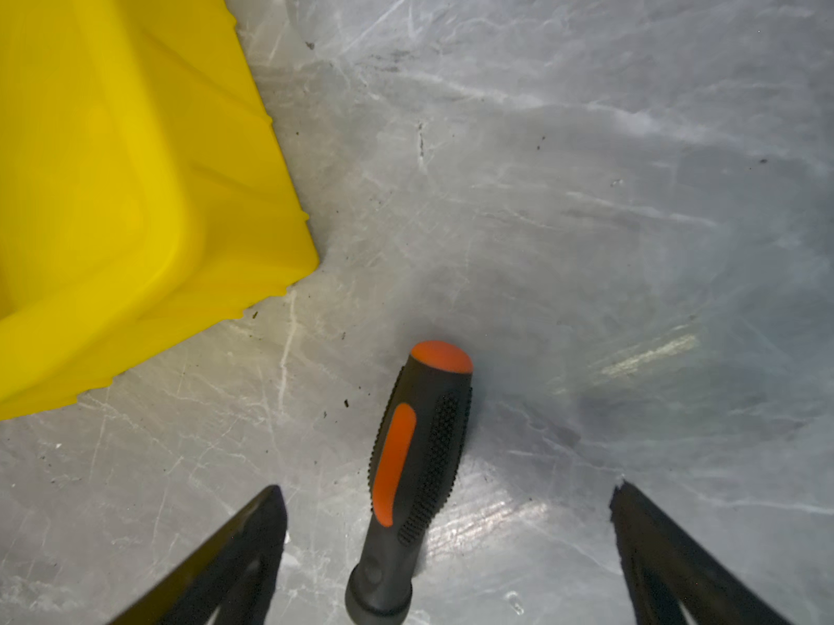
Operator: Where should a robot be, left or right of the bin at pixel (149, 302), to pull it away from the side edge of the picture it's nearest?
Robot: Right
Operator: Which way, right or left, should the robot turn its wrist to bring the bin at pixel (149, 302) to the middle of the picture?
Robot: Left
